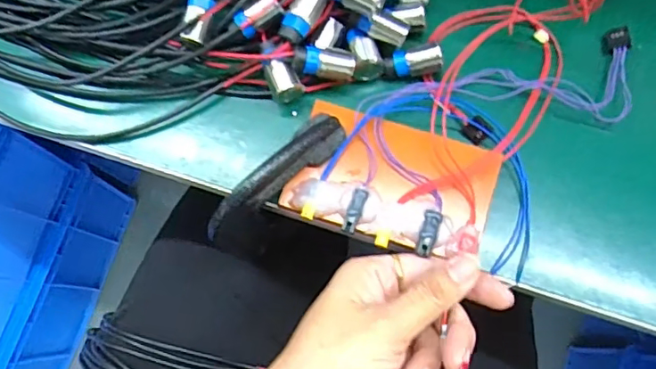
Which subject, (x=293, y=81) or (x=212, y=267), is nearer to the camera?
(x=293, y=81)

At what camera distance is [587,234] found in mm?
316

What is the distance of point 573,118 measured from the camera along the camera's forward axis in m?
0.332

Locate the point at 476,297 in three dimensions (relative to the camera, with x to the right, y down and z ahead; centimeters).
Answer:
(8.1, 6.1, 29.5)

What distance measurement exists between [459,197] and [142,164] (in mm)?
196

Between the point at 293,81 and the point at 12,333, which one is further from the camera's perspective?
the point at 12,333

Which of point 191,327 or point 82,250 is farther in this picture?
point 82,250

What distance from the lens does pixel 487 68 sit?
1.117 feet

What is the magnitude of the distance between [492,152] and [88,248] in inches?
34.02

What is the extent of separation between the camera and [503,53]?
34.4 centimetres

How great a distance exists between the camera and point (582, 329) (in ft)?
3.191

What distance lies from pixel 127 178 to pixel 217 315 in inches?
28.13

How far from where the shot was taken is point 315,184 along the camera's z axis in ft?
1.031

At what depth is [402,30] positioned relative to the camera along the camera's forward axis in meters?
0.322

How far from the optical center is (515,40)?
34.8 cm

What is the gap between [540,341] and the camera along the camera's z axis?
3.209 feet

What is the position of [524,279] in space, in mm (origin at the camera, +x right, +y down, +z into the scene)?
(113, 54, 310)

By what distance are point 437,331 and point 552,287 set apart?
73mm

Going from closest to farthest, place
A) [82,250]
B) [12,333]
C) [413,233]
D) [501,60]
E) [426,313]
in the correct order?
[426,313] → [413,233] → [501,60] → [12,333] → [82,250]

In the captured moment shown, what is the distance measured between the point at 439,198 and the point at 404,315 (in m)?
0.077

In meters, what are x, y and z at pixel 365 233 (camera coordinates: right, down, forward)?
(0.022, 0.028, 0.310)

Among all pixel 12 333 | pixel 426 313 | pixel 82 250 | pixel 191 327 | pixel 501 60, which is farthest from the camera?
pixel 82 250
